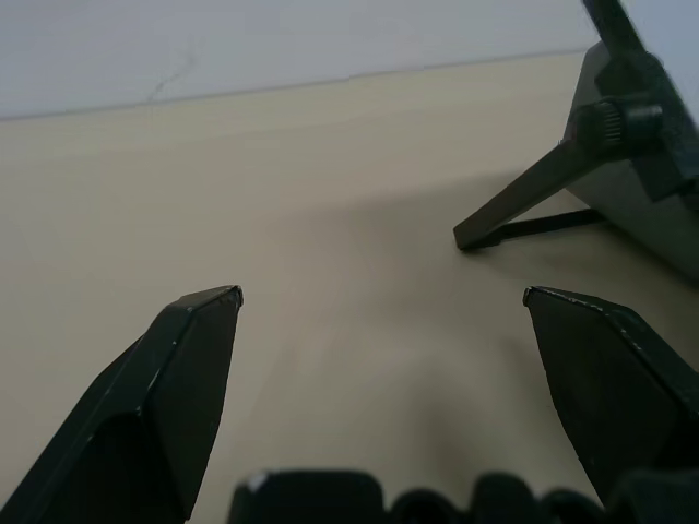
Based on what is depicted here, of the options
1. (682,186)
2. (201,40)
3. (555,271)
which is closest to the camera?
(682,186)

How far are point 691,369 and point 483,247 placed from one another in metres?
0.132

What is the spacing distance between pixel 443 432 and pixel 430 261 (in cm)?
8.6

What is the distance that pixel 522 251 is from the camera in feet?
0.623

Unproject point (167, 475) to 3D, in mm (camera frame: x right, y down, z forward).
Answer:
(-27, 31, 63)

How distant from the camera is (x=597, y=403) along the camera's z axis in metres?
0.074

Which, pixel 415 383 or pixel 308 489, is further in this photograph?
pixel 415 383

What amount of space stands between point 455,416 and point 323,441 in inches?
1.51

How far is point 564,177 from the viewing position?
10.5cm

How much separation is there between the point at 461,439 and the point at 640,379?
0.062m

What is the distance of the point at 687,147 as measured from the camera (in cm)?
8.5

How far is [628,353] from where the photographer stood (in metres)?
0.067

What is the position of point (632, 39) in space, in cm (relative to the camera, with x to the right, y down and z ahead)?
(6.6, -5.3, 9.9)

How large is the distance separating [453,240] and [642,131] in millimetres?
117

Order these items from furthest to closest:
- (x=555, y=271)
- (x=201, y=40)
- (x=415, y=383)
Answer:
(x=201, y=40), (x=555, y=271), (x=415, y=383)

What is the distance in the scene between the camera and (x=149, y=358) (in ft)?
0.210

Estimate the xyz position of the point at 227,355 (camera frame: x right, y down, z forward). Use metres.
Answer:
(-0.025, 0.019, 0.090)

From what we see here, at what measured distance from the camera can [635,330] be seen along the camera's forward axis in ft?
0.231

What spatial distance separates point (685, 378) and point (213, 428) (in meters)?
0.077

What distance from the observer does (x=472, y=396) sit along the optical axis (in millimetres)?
128

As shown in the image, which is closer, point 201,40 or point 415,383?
point 415,383

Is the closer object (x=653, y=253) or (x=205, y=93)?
(x=653, y=253)

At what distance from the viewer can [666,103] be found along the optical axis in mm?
88
